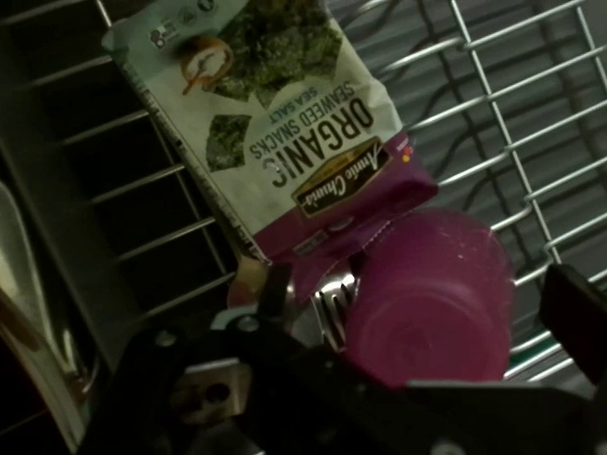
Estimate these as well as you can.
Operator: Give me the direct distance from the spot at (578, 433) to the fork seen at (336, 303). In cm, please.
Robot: 16.1
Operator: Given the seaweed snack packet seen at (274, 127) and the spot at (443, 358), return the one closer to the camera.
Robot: spot at (443, 358)
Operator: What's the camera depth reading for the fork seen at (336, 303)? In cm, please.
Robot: 23.1
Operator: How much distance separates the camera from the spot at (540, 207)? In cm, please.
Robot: 28.8
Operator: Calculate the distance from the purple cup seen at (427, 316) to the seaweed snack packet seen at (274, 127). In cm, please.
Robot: 10.1
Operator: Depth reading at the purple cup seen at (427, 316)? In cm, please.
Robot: 15.7
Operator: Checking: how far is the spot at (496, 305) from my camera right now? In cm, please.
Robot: 16.1
